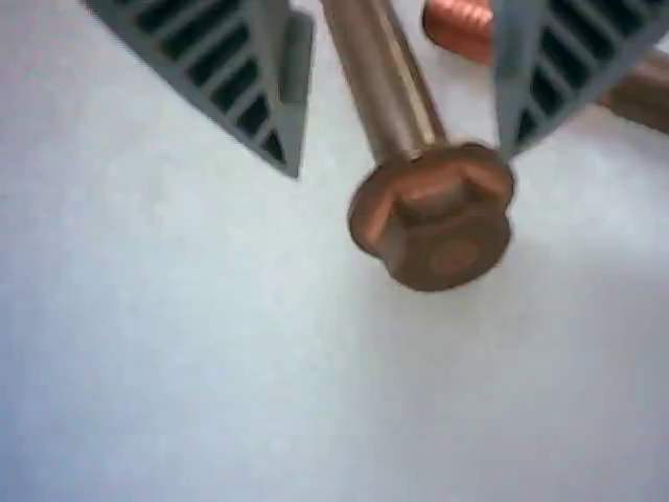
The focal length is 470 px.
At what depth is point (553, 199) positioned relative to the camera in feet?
0.433

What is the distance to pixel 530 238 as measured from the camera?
139mm

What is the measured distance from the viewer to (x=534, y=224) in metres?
0.136

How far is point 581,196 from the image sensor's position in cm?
13.1

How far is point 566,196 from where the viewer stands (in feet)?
0.430

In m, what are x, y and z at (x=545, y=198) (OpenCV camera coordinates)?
(0.061, -0.013, 0.132)

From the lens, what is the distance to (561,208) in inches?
5.25

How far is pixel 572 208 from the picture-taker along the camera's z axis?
0.437 feet

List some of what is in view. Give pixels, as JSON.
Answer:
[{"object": "bolt", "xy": [434, 214]}]

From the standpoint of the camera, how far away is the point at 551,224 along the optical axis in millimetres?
136
